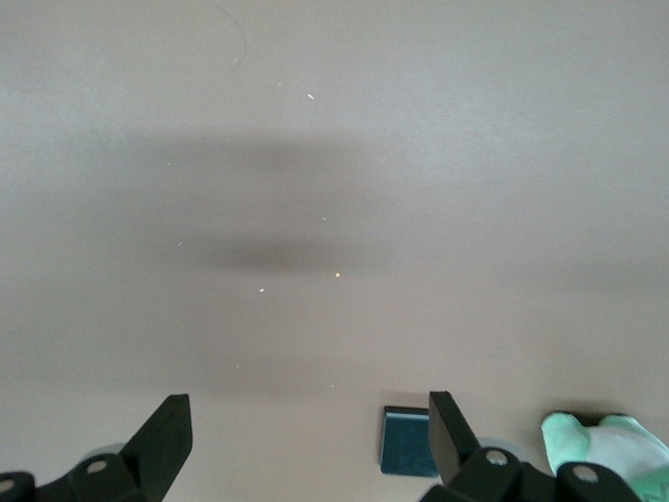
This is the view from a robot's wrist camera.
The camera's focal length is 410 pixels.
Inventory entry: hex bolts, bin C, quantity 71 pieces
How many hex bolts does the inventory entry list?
71 pieces
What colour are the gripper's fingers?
The gripper's fingers are black.
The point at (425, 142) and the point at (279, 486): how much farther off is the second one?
around 11.5 cm
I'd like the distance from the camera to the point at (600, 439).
around 40.4 cm
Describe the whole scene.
A mostly bare, pale grey surface fills the view, with a few tiny specks and soft shadows on it. Black gripper fingers reach in from the bottom edge. Near them are a dark teal block-like object and a soft-looking mint green and white object at the lower right.
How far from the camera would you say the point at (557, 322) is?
around 42.9 cm
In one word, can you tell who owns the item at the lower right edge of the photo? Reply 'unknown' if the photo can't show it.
Unknown
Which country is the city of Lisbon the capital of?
Lisbon is the capital of Portugal.
